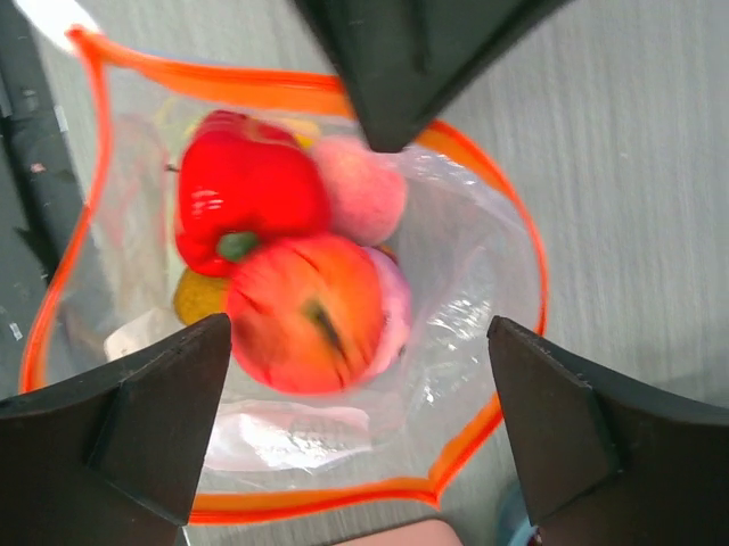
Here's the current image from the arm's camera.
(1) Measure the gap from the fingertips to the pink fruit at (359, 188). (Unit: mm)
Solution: Roughly 117 mm.
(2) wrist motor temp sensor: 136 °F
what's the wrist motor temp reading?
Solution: The wrist motor temp reads 136 °F.
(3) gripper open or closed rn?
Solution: open, fingers spread apart
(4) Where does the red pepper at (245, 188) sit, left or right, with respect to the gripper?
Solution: Left.
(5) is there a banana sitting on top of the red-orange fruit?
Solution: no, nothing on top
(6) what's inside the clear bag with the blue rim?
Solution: The bag's rim is orange, not blue, and it holds a red pepper and some round fruit.
